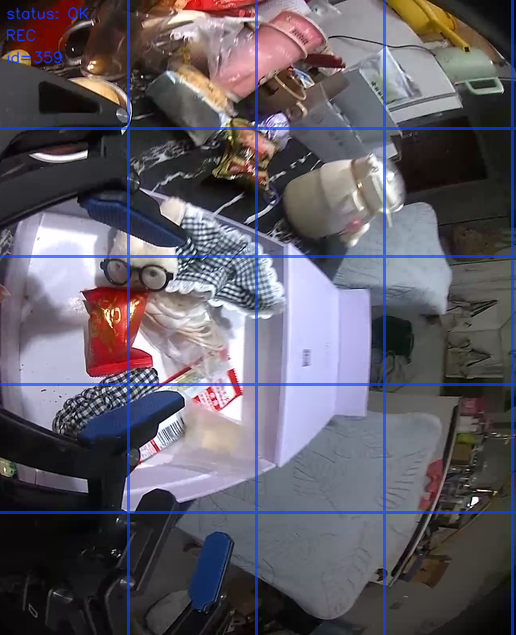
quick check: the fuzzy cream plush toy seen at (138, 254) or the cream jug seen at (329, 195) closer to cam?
the fuzzy cream plush toy
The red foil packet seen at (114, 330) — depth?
14.3 cm
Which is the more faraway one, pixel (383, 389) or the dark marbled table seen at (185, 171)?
pixel (383, 389)
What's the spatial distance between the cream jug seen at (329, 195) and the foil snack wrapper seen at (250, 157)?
10.3 cm
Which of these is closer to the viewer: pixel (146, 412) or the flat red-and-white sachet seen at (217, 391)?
pixel (146, 412)
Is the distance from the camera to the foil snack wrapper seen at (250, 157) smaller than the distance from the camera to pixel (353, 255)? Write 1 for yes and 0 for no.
1
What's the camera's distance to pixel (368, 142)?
39.5 cm
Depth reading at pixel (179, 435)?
19.3 cm
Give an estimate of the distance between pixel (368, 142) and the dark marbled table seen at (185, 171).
45.0 cm
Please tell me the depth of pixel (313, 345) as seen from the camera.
27.2 cm
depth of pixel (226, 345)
23.9 cm
